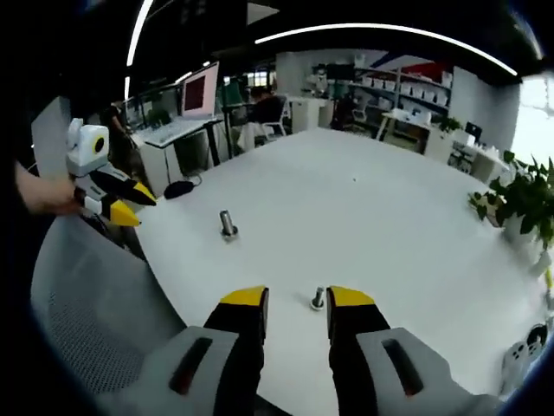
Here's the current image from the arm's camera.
Depth of the threaded stud seen at <228, 224> from the viewer?
I'd estimate 35.7 centimeters.
Report the depth value at the tabletop seen at <363, 208>.
Looks like 45.5 centimeters.
Quick one: depth of the point at <252, 195>?
51.4 centimeters, roughly.
If you measured straight from the threaded stud seen at <228, 224> to the tabletop seen at <363, 208> with a ruler, what would you get?
It's about 33.7 centimeters.
Find the real distance, not the image one, between the point at <424, 312> and the point at <418, 120>.
I'd say 308.2 centimeters.
quick q: the point at <300, 135> under 80 centimeters from the cam? Write 1 for yes and 0 for no.
0
Distance of the point at <159, 85> from the lens?
Maybe 342.7 centimeters.
Tell me which of the point at <418, 120> and the point at <424, 312> sits nearer to the lens.
The point at <424, 312> is closest.
